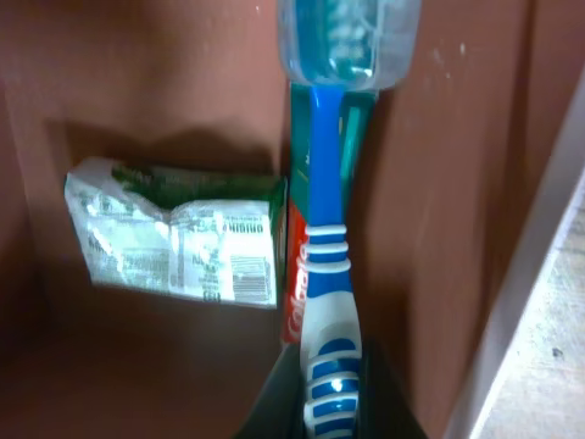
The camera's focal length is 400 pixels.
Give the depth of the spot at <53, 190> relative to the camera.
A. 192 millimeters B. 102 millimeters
A
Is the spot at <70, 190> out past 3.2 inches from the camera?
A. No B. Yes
B
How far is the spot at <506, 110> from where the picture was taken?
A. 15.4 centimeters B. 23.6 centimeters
A
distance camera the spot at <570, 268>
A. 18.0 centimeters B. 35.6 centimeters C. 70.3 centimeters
A
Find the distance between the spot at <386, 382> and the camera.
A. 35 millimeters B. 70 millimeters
B
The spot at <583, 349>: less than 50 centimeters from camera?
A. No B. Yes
B
